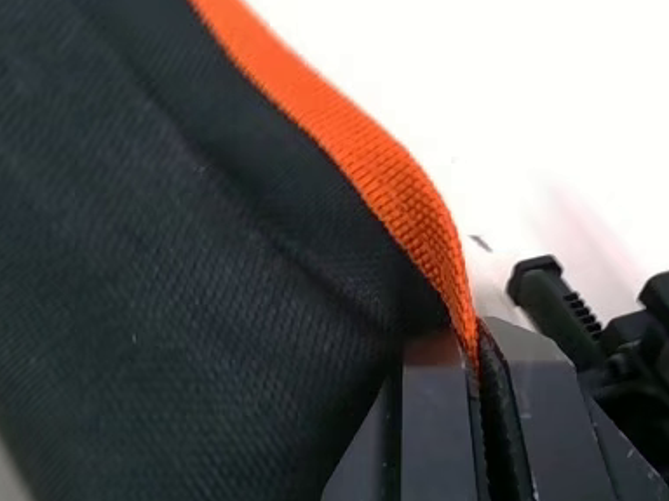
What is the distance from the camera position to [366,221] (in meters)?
0.104

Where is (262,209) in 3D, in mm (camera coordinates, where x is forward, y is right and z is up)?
(107, -11, 6)

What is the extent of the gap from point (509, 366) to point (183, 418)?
41 mm

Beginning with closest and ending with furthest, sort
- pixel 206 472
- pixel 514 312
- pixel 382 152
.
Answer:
pixel 206 472 < pixel 382 152 < pixel 514 312

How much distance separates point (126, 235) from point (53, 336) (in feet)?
0.056

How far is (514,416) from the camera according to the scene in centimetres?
6.9

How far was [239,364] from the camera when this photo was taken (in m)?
0.093

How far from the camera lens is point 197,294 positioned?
98 mm

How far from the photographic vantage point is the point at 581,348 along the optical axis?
0.138m

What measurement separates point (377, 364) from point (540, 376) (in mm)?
26

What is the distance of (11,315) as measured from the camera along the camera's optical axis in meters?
0.098

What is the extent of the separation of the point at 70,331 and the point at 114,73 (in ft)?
0.152

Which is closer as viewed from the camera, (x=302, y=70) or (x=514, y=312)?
(x=302, y=70)

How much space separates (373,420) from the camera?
0.072 meters

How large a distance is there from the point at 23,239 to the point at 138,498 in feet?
0.138

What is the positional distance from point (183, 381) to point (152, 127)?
0.044 metres

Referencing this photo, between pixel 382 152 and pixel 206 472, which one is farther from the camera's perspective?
pixel 382 152

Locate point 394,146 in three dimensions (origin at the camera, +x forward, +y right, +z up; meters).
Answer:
(0.105, 0.009, 0.016)

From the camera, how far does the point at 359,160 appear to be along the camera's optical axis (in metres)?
0.107

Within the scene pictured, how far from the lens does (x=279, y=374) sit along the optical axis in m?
0.093

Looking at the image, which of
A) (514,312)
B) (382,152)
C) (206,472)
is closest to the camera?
(206,472)

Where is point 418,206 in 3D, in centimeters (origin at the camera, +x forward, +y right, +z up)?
(10.1, 1.3, 0.7)

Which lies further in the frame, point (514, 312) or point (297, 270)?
point (514, 312)
